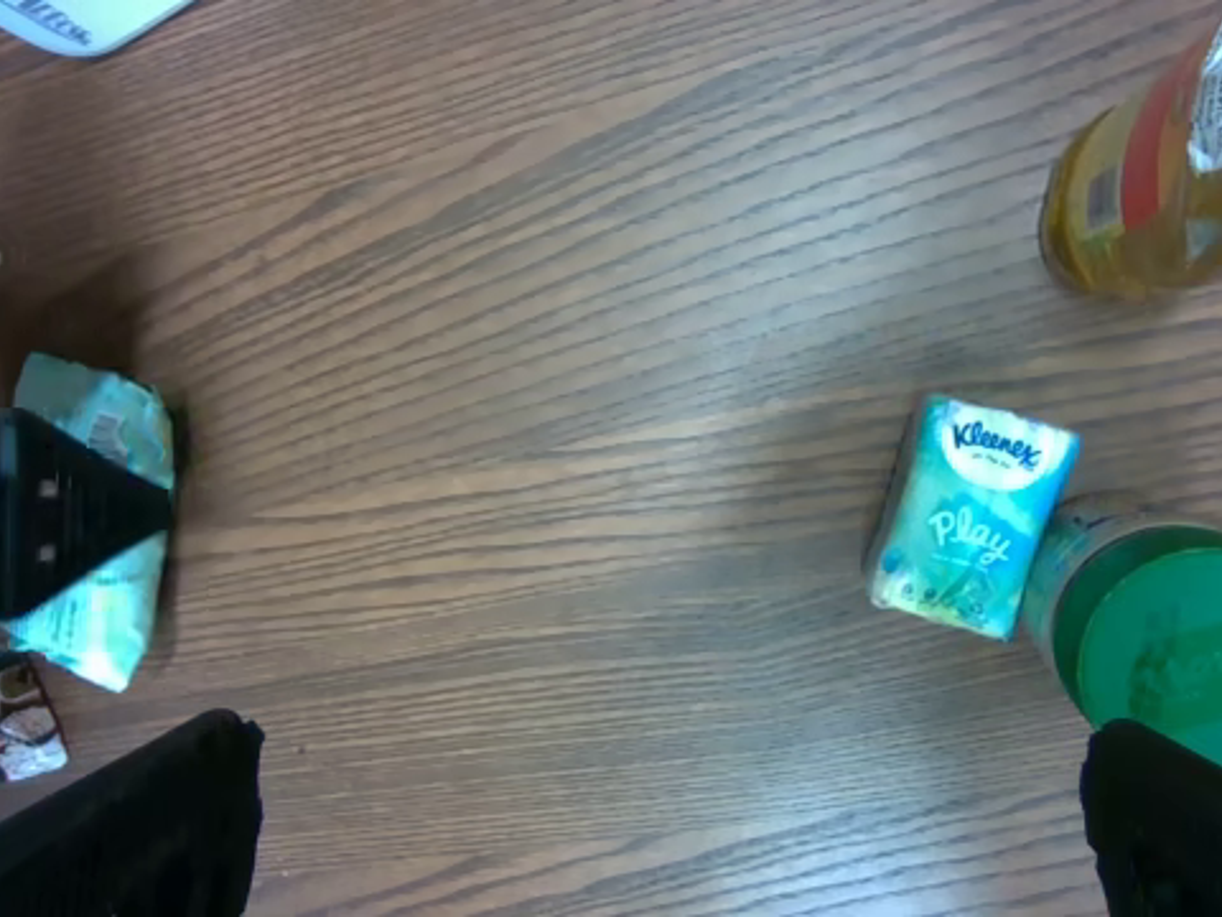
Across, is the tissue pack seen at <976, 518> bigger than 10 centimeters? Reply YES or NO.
NO
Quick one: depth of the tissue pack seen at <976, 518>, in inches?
Looks like 11 inches.
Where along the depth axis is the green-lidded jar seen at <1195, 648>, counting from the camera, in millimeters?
That's 214 millimeters.
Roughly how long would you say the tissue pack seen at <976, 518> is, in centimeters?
I make the tissue pack seen at <976, 518> about 7 centimeters.
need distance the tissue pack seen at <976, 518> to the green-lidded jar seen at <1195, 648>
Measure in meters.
It's about 0.07 meters.
